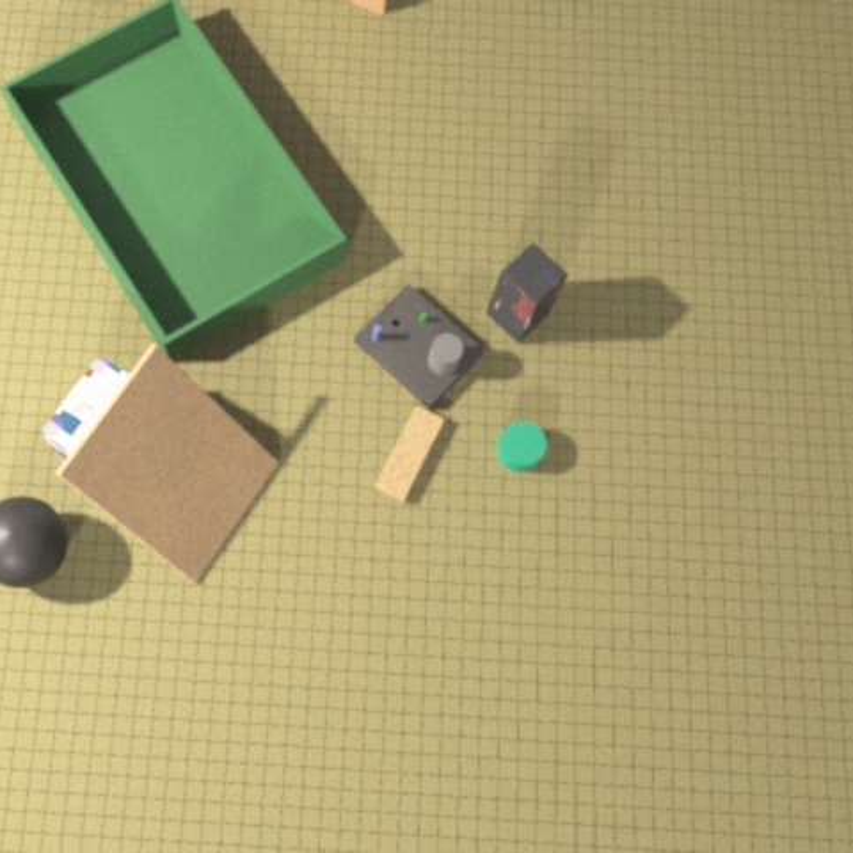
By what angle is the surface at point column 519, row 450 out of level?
Around 0 deg
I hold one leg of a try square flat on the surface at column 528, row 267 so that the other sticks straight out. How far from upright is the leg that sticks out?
Around 0 deg
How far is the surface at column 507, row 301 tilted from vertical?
Around 0 deg
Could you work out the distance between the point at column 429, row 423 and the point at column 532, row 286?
Around 13.1 centimeters
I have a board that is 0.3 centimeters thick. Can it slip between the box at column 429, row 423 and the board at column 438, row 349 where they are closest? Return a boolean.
True
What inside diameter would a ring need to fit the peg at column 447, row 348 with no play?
Around 2.4 centimeters
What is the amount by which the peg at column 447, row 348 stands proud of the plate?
Around 2.8 centimeters
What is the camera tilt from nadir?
Around 18 deg
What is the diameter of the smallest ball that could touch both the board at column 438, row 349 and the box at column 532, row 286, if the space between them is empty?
Around 2.7 centimeters
